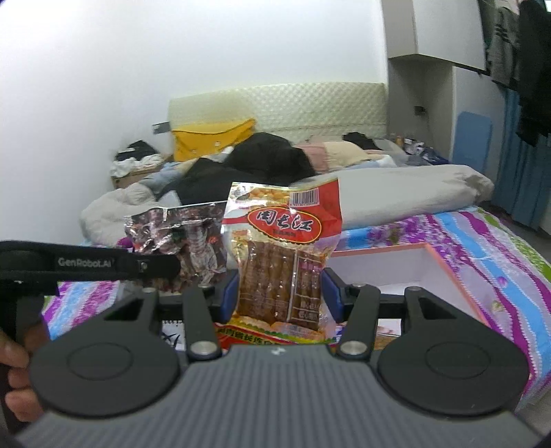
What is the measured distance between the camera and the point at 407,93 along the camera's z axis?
185.3cm

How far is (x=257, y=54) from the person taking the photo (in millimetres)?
1769

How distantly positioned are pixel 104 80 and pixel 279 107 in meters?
1.463

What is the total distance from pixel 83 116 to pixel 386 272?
1920 mm

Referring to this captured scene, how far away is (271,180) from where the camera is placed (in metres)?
1.037

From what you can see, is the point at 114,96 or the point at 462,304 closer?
the point at 462,304

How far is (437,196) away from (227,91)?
5.457 ft

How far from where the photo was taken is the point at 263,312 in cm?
13.2

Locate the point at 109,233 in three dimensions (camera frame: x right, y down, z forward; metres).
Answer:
(-0.636, 0.072, 0.806)

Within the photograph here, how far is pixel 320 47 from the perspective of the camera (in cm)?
174.9

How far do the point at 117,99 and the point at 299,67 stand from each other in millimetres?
1562

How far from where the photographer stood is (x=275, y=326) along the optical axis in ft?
0.420

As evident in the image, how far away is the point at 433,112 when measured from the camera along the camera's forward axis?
1776 millimetres

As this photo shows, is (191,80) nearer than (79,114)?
No

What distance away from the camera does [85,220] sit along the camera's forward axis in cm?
85.5

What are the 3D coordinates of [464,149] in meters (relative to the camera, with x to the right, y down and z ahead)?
(1.386, -0.488, 1.505)

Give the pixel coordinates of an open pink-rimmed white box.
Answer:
(413, 270)

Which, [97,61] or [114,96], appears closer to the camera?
[97,61]
